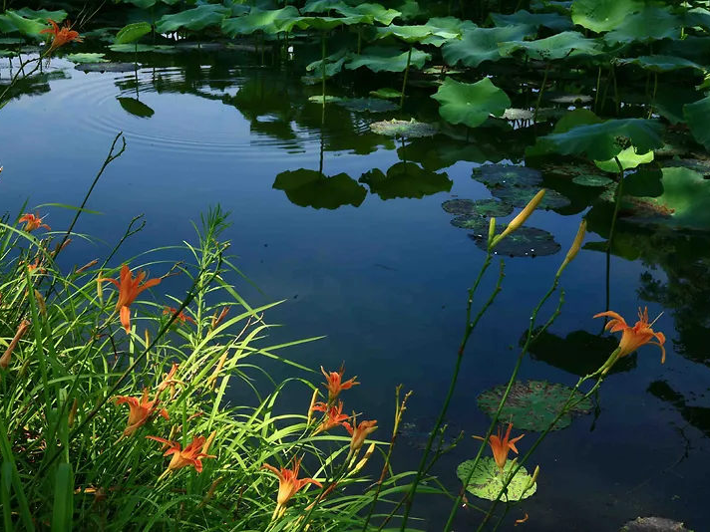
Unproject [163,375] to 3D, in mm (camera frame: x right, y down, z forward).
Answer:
(-440, 250, 1748)

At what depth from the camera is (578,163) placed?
14.4 ft

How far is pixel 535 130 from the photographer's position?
507 centimetres

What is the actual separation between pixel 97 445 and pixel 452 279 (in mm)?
1849

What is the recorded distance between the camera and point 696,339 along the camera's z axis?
2.65 meters

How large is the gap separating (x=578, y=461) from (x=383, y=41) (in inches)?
200

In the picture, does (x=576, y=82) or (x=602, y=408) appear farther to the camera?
(x=576, y=82)

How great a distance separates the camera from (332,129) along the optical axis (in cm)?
488

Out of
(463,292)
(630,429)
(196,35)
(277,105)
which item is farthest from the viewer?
(196,35)

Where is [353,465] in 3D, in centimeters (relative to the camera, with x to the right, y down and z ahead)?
(0, 47, 179)

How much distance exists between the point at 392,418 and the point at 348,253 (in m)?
1.10

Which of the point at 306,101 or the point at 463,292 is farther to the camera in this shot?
the point at 306,101

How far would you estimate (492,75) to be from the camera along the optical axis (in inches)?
247

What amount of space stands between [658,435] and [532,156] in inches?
102

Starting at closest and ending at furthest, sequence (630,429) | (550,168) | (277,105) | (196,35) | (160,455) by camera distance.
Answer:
(160,455) → (630,429) → (550,168) → (277,105) → (196,35)

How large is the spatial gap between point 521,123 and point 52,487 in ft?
15.2

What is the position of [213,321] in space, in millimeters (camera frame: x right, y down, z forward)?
(-250, 98, 1353)

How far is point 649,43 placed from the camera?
16.3ft

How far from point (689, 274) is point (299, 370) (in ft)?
5.72

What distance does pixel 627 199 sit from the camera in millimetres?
3780

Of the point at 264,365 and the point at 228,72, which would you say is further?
the point at 228,72

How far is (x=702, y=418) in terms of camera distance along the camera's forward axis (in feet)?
7.28

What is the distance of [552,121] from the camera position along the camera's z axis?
5.33 m
